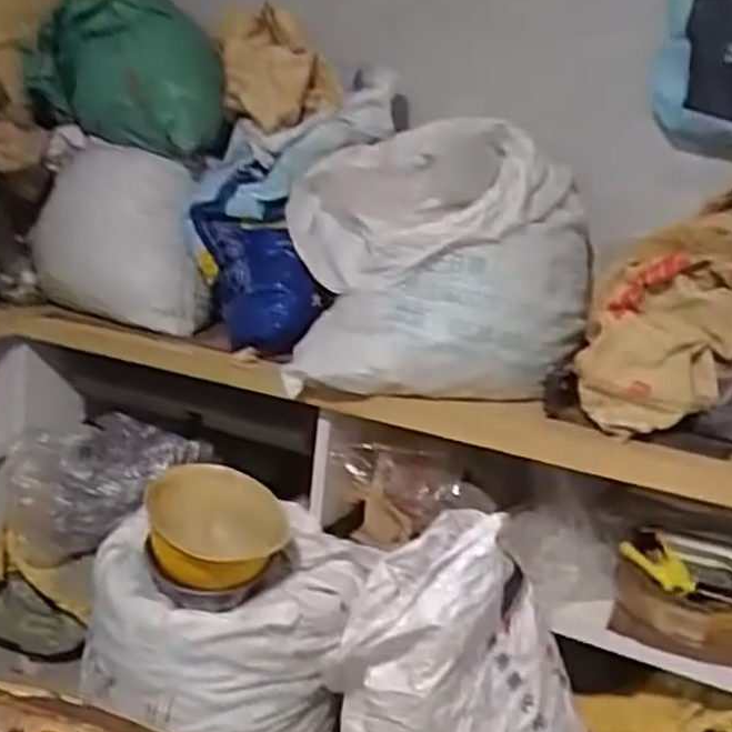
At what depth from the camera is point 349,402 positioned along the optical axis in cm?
144.2

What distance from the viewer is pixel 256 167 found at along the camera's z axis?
1.65 m

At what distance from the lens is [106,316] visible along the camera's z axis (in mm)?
1760

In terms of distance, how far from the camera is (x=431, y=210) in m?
1.45

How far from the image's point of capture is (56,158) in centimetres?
174.2

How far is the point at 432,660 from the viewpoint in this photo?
106.6 cm

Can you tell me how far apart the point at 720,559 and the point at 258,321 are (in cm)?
94.7

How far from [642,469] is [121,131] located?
3.983 ft

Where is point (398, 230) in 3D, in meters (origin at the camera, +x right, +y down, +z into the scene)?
(0.056, -0.235, 1.433)

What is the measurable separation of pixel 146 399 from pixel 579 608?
3.158 ft

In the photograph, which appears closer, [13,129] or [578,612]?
[578,612]

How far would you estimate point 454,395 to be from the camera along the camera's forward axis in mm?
1442

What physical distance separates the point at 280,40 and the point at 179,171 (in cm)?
33.5

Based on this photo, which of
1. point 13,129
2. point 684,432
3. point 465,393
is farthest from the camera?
point 13,129

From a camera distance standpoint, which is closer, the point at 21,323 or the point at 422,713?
the point at 422,713

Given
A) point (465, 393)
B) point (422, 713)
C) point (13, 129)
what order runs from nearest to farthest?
point (422, 713) < point (465, 393) < point (13, 129)

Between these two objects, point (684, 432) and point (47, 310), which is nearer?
point (684, 432)

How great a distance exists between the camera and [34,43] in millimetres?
1657

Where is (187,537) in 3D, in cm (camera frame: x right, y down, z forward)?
(-29.7, 28.4, 137.2)

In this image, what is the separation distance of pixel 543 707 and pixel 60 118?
1446mm

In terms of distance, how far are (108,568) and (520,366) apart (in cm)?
76.7

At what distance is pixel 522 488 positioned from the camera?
152.2 centimetres

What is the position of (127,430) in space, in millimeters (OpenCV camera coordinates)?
(-533, 144, 1842)
